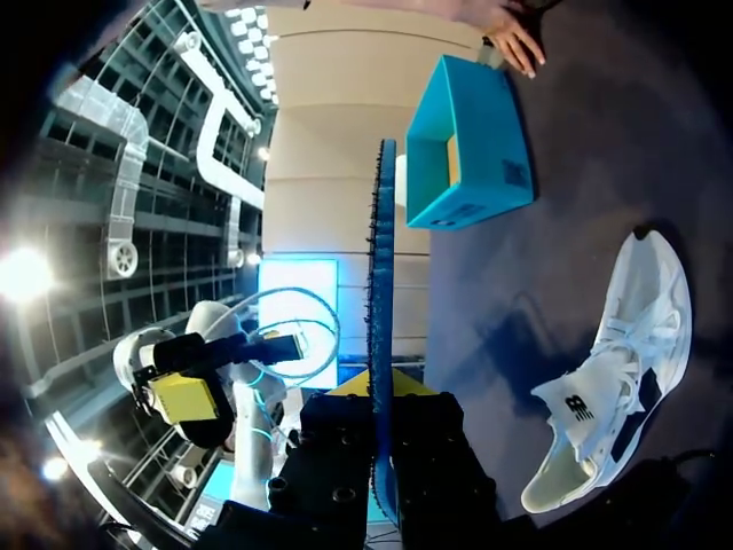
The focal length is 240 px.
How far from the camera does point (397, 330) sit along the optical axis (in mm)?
2088

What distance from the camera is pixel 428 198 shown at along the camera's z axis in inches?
26.28

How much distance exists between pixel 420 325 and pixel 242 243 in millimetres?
5513

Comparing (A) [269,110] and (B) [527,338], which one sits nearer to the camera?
(B) [527,338]

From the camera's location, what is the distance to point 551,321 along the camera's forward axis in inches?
11.44

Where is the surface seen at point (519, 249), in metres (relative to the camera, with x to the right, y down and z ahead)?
(0.241, -0.058, 0.375)

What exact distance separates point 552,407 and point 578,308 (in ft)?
0.693

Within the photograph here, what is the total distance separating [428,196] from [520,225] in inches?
13.85

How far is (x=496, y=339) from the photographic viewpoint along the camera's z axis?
1.453 feet

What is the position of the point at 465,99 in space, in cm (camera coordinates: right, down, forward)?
(13.6, -30.1, 29.6)

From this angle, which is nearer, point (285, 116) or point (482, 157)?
point (482, 157)

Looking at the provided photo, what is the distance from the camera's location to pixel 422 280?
6.742ft

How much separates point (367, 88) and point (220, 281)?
5840 millimetres

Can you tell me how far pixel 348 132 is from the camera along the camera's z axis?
182.3 centimetres

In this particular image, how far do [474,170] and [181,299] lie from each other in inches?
229.88

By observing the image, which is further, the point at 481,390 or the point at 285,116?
the point at 285,116

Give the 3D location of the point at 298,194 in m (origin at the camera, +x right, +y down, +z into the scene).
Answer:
(-0.713, -0.740, 1.856)

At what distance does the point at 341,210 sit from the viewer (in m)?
1.916

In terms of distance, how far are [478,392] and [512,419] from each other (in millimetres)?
147

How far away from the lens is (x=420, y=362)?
84.64 inches

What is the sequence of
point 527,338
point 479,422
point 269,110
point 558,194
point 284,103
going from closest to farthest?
1. point 558,194
2. point 527,338
3. point 479,422
4. point 284,103
5. point 269,110

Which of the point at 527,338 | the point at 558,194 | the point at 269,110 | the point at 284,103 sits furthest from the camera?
the point at 269,110

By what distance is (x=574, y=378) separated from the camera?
0.109 meters
